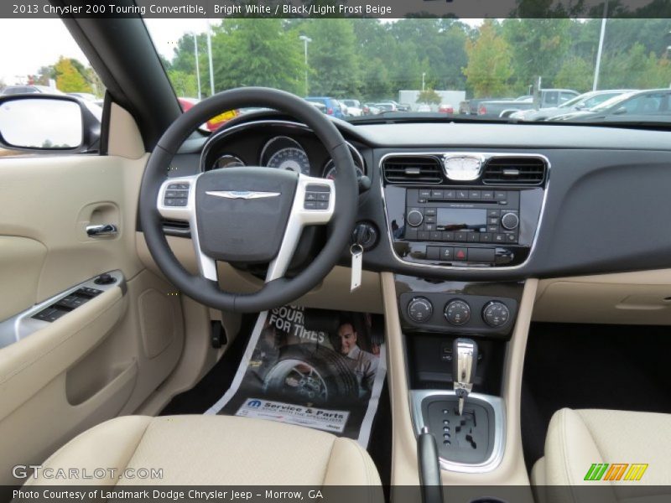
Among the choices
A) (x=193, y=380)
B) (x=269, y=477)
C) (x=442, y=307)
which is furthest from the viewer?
(x=193, y=380)

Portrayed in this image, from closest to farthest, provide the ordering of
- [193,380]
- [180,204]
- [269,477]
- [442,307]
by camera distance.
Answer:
[269,477], [180,204], [442,307], [193,380]

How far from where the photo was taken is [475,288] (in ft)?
4.59

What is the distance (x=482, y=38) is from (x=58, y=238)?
1.42 metres

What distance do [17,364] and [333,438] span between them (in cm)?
76

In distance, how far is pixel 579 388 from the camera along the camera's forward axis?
2.05m

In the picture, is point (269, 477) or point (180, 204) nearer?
point (269, 477)

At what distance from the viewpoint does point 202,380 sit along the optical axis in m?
2.02

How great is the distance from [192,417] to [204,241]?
0.44m

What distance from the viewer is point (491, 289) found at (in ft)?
4.60

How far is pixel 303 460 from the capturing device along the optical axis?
1048mm

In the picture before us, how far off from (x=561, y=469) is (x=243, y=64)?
137cm

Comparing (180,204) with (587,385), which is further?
(587,385)

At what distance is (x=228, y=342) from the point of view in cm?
213

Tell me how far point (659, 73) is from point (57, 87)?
196 centimetres

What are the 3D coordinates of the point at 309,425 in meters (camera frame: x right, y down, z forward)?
(-0.10, 0.65, 1.76)

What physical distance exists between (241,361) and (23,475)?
979 millimetres

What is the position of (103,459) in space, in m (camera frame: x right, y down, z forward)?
(-0.49, 0.44, 1.01)

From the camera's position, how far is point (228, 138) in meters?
1.47

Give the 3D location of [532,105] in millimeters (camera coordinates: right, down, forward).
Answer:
(661, -492, 1590)

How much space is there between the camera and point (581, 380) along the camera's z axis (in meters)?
2.11

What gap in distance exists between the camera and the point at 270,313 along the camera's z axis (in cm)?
209

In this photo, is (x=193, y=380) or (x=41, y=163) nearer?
(x=41, y=163)
